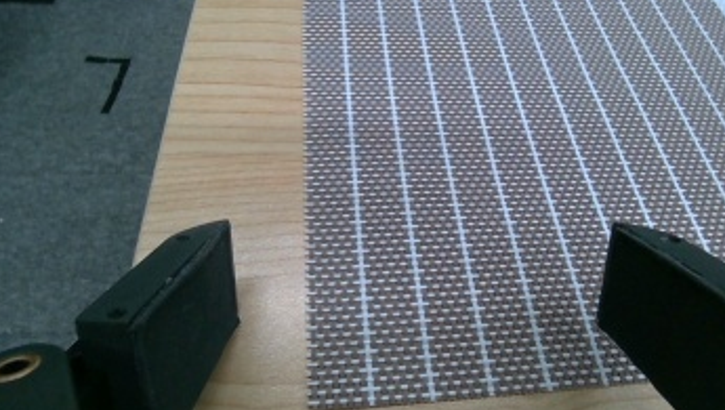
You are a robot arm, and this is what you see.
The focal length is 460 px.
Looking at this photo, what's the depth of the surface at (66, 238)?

Approximately 0.80 metres

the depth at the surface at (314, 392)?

Approximately 0.09 metres

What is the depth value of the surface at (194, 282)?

Approximately 0.07 metres

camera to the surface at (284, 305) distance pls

Approximately 0.10 metres

